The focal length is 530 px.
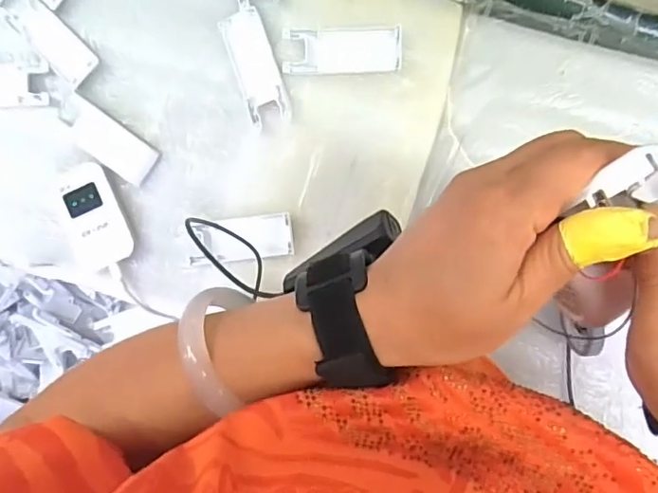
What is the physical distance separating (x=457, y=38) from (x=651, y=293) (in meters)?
0.334

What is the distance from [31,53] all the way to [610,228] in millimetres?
549

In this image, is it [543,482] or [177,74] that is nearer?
[543,482]

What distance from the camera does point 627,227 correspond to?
183 mm

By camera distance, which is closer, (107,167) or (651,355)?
(651,355)

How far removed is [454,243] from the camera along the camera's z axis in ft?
0.658

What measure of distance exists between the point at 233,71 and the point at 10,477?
394mm

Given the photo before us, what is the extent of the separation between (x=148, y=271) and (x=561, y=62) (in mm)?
430

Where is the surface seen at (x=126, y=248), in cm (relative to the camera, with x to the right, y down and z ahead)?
(-19.4, 0.2, 51.2)

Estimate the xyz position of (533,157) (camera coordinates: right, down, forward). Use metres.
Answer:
(0.079, -0.034, 0.206)

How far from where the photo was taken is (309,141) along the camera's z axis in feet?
1.618

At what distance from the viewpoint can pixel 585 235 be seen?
7.52 inches

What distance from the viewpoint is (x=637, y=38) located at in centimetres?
46.9

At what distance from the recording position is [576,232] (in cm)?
19.3

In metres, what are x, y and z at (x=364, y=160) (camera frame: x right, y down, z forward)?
(0.033, -0.079, 0.489)

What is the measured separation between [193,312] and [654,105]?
43.6 centimetres

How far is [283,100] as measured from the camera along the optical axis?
0.487 metres

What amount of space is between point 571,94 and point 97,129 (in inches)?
17.43

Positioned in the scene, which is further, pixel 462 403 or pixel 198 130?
pixel 198 130

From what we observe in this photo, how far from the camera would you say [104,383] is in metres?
0.264

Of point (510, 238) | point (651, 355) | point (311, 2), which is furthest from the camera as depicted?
point (311, 2)

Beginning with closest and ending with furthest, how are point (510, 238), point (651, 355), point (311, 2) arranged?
point (510, 238) → point (651, 355) → point (311, 2)

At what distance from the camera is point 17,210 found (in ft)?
1.747
